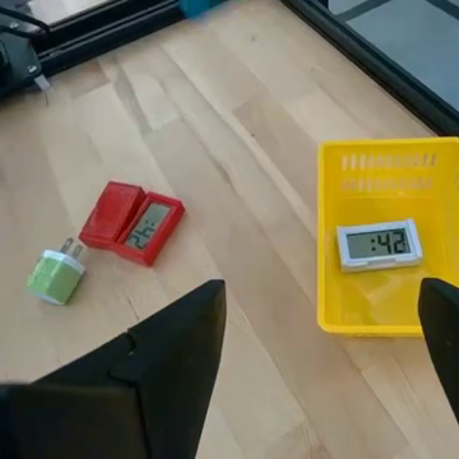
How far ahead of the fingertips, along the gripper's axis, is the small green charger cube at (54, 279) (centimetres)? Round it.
Around 19 centimetres to go.
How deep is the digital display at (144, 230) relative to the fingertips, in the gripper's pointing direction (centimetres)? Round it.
23 centimetres from the fingertips.
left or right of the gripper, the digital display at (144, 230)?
Left, I think.
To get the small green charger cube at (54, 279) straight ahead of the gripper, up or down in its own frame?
The gripper should go down.
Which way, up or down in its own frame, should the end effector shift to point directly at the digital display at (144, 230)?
Move the gripper down.
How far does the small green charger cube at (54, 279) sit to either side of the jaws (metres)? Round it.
Should be 0.19 metres left.
